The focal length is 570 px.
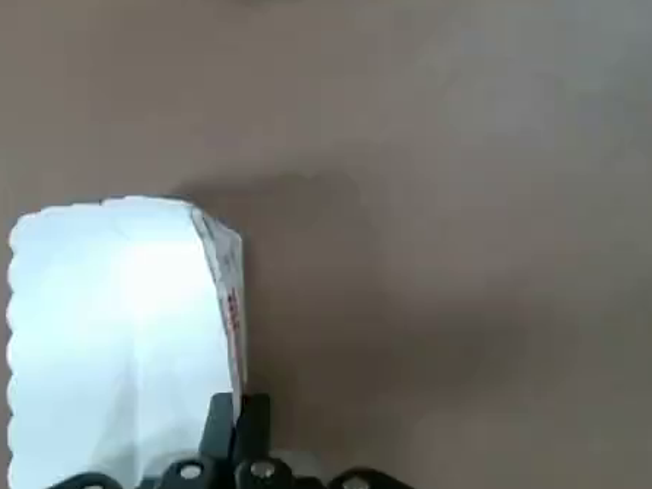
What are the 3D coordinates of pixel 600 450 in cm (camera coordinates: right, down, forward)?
(8.5, 6.4, 18.6)

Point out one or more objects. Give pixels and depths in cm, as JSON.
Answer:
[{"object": "box", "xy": [114, 335], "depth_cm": 17.2}]

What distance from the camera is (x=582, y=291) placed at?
18.4cm

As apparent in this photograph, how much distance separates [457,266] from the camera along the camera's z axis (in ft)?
0.623

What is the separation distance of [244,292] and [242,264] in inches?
0.41

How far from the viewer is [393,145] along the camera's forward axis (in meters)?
0.190

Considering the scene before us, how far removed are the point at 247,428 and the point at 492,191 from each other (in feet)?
0.354

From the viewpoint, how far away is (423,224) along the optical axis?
19.1 cm

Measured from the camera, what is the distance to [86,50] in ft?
0.684

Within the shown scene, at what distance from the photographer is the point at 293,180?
0.648 ft

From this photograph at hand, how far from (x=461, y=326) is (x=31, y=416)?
0.462 feet

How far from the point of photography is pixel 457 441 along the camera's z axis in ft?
0.638

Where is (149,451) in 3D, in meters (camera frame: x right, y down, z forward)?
(-0.054, 0.064, 0.171)

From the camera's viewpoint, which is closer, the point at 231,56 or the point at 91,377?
the point at 91,377

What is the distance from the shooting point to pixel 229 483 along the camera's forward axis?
0.388ft

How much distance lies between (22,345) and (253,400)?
0.082 meters
